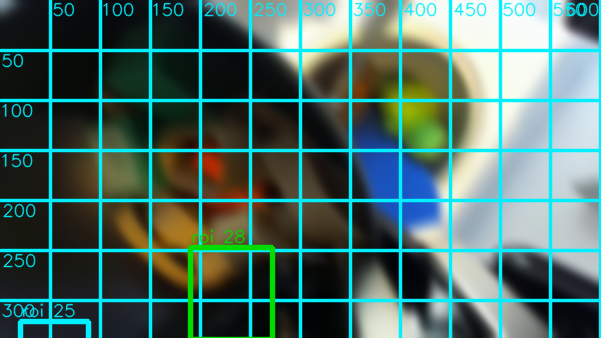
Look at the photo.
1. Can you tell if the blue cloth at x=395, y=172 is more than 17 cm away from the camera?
yes
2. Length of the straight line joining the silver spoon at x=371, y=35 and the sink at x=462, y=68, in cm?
The distance is about 7.4 cm.
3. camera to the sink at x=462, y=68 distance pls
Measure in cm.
The sink at x=462, y=68 sits about 31.2 cm away.
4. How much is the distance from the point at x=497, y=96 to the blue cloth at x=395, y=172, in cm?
About 9.0 cm, straight-line.
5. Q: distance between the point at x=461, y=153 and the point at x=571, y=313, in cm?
~26.3 cm
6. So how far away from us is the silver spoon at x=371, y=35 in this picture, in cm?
28.3 cm or so.
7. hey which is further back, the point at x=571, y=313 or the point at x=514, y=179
The point at x=514, y=179 is farther.
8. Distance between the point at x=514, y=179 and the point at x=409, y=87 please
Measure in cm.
They're about 11.4 cm apart.
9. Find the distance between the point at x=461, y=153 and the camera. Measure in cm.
The camera is 35.1 cm from the point at x=461, y=153.
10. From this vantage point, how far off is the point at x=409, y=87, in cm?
Its depth is about 34.8 cm.
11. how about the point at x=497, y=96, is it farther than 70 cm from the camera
no
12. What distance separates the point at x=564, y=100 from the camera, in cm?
Estimated at 33.8 cm.
